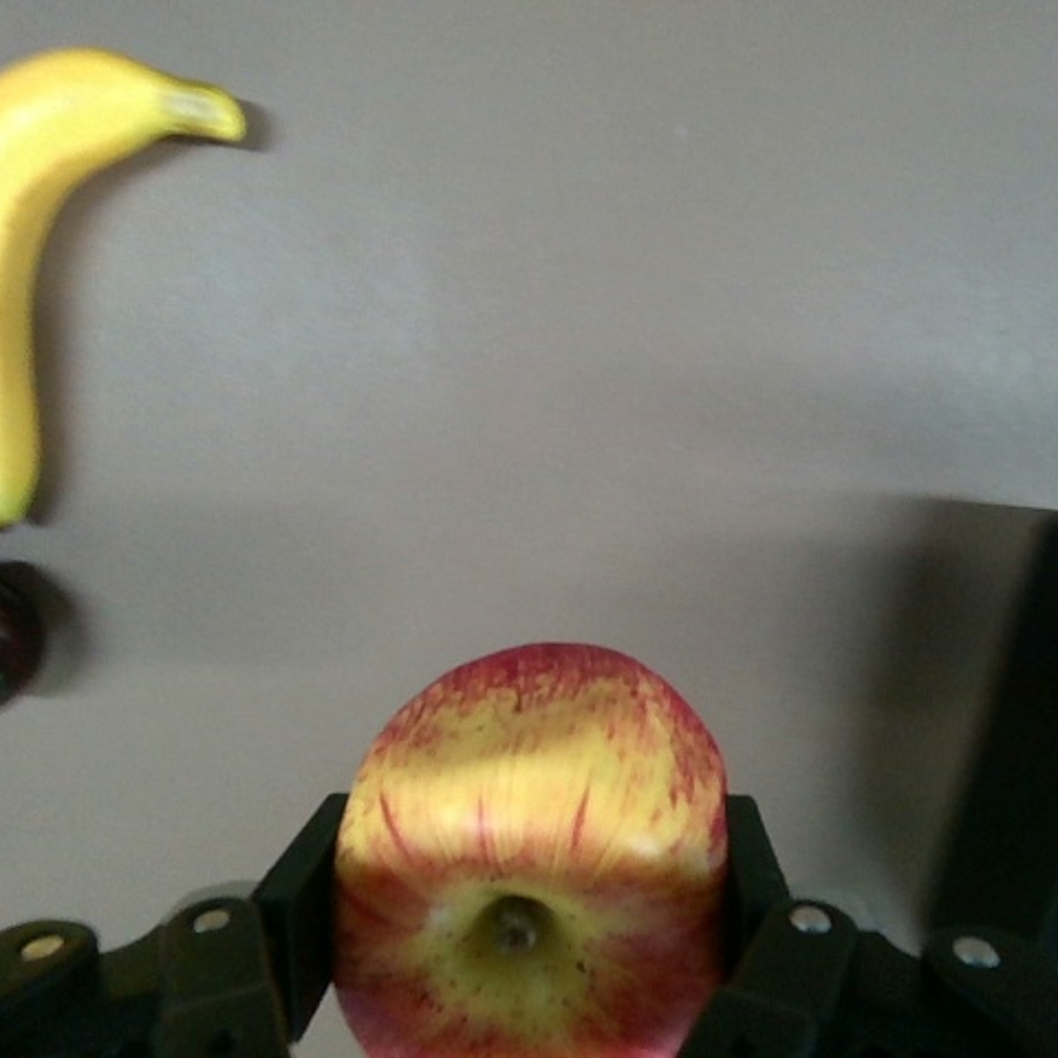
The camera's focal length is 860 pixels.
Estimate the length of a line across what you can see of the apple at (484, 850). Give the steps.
Physical span ≈ 6.0 cm
Edge pixels: (336, 850), (726, 850)
Apparent span = 726 - 336 = 390 px
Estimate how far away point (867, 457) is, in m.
0.360
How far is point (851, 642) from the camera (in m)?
0.378
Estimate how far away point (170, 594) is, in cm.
36.4
